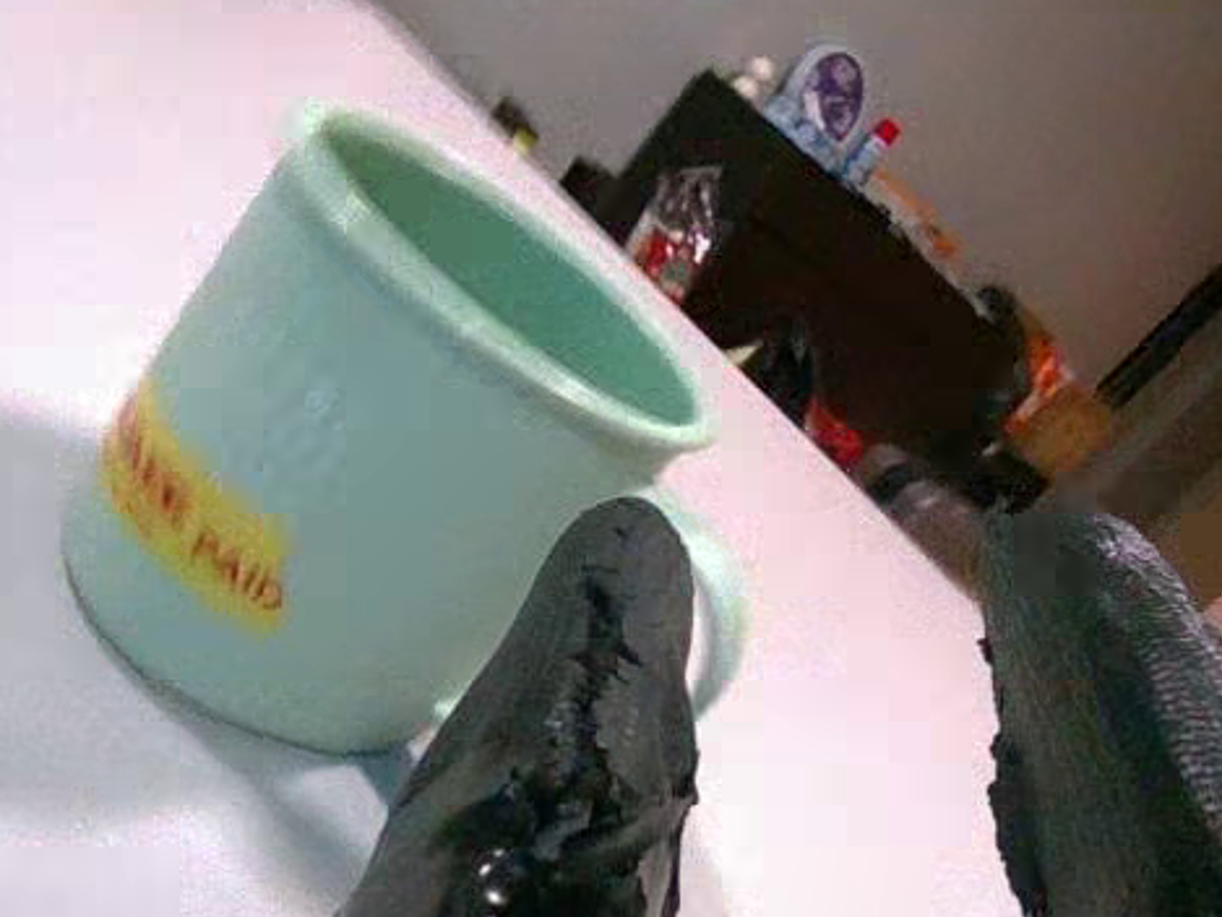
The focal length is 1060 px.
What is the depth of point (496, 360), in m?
0.139
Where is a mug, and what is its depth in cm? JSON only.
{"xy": [376, 451], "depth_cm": 14.2}
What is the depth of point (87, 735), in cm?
14.7
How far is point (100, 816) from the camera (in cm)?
13.9
